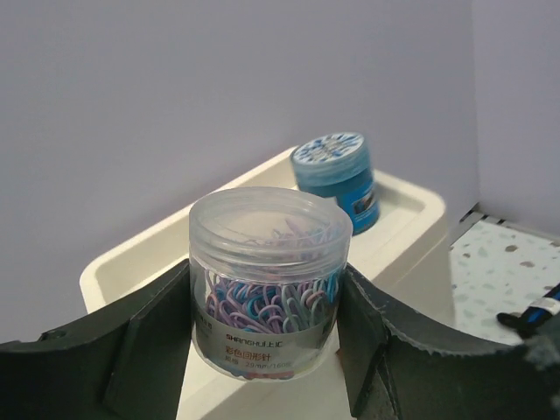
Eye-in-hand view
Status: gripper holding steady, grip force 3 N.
Could you check if the blue tub near (x=337, y=179) is closer to the camera than 34 centimetres? Yes
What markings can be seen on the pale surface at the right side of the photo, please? Dark spots or specks
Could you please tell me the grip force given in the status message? 3 N
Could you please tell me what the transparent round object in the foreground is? It is a clear plastic jar filled with colourful paper clips.
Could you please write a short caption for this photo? A robot gripper holds a clear jar of colourful paper clips in front of a white bin.
